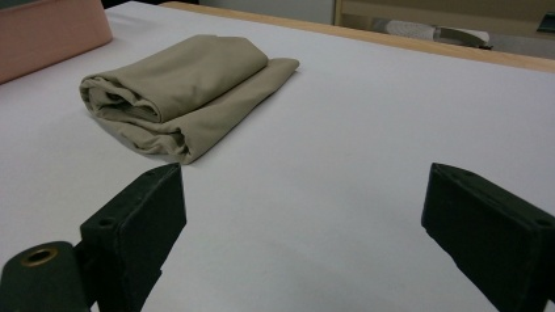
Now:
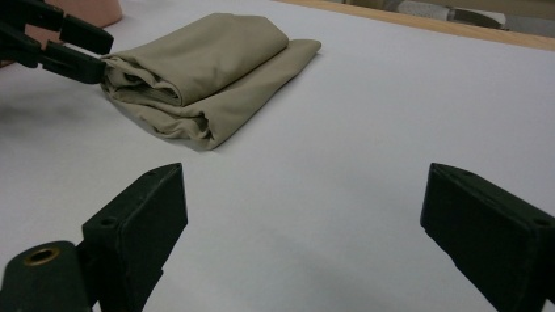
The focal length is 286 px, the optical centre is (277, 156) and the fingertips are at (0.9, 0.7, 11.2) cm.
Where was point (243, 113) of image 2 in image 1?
[220, 129]
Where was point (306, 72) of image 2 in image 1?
[284, 89]
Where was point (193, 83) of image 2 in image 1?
[172, 100]
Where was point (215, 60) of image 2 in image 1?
[195, 79]
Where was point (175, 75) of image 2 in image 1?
[154, 93]
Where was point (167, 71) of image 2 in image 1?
[147, 90]
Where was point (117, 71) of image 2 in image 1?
[100, 90]
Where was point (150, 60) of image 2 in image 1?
[131, 80]
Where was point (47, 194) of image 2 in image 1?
[26, 208]
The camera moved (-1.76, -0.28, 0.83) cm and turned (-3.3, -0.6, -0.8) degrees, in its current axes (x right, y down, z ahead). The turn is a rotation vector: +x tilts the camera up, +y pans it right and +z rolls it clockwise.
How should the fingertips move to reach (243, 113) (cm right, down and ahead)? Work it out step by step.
Match in image 1: (220, 129)
Lens distortion: small
Corrected for the turn = (220, 129) rotated by (3.3, 0.6, 0.8) degrees = (223, 112)
Shift in x = 223 - 243 = -20 px
Pixels from centre = 223 - 277 = -54 px
Depth = (focal length × move right - pixels from centre × move ahead) / shift = (286 × (-1.76) - (-54) × 0.83) / (-20) = (-503.36 - (-44.82)) / (-20) = -458.54 / (-20) = 22.9 cm
Right of the camera = (x - centre x) × depth / focal length = (243 - 277) × 22.9 / 286 = -2.7 cm
Down from the camera = (y - centre y) × depth / focal length = (113 - 156) × 22.9 / 286 = -3.4 cm
Offset = (right, down, depth) - fingertips = (-2.7, -3.4, 22.9) - (0.9, 0.7, 11.2) = (-3.6, -4.1, 11.7) cm
If I closed now, would that point be between the fingertips? no
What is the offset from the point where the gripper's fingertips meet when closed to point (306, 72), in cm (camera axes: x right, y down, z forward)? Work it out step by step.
Match in image 1: (284, 89)
Lens distortion: small
Corrected for the turn = (284, 89) rotated by (3.3, 0.6, 0.8) degrees = (288, 71)
Shift in x = 288 - 306 = -18 px
Pixels from centre = 288 - 277 = 11 px
Depth = (focal length × move right - pixels from centre × move ahead) / shift = (286 × (-1.76) - 11 × 0.83) / (-18) = (-503.36 - 9.13) / (-18) = -512.49 / (-18) = 28.5 cm
Right of the camera = (x - centre x) × depth / focal length = (306 - 277) × 28.5 / 286 = 2.9 cm
Down from the camera = (y - centre y) × depth / focal length = (72 - 156) × 28.5 / 286 = -8.4 cm
Offset = (right, down, depth) - fingertips = (2.9, -8.4, 28.5) - (0.9, 0.7, 11.2) = (2.0, -9.1, 17.3) cm
If I closed now, would that point be between the fingertips? no
